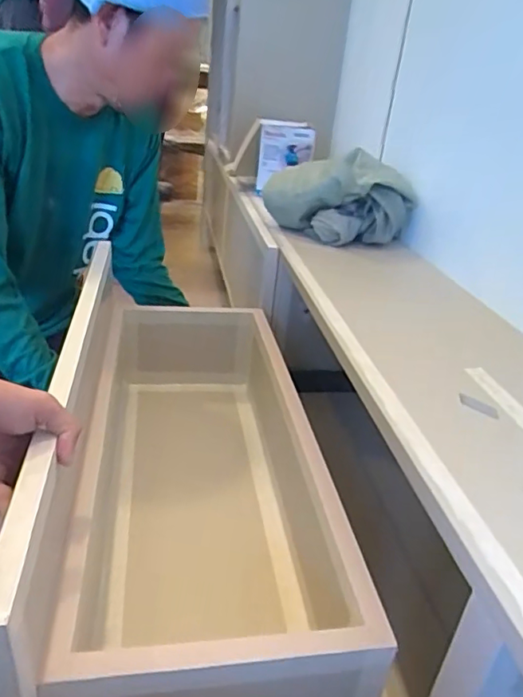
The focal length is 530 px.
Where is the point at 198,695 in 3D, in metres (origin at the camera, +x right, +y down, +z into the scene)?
(-0.047, 0.259, 0.400)

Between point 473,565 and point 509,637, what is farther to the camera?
point 473,565

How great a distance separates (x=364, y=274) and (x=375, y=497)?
41.5 cm

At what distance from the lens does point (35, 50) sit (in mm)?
803

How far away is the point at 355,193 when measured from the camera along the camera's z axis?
3.243 ft

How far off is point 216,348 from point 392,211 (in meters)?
0.431

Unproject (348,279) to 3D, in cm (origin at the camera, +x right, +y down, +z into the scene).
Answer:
(16.7, -13.3, 103.4)

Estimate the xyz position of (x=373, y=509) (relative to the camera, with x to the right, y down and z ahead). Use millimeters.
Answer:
(186, 266, 886)

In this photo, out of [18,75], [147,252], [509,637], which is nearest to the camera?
[509,637]

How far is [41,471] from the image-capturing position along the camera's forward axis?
40.5cm

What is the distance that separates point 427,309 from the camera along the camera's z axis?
3.165ft

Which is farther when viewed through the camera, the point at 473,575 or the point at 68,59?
the point at 68,59

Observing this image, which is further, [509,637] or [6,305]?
[6,305]

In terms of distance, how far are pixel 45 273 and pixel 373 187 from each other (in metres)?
0.630

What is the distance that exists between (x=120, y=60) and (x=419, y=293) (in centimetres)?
62.0

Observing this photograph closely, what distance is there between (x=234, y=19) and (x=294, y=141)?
68.3 cm

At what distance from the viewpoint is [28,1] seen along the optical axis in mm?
1650

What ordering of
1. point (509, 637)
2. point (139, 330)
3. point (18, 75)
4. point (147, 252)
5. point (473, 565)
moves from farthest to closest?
point (147, 252)
point (139, 330)
point (18, 75)
point (473, 565)
point (509, 637)

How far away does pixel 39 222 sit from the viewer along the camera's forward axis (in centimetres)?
91.9

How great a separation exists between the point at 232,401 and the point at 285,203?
41.6 centimetres

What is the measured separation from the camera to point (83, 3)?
2.379 feet

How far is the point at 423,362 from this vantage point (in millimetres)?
892

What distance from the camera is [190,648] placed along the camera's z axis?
395 millimetres
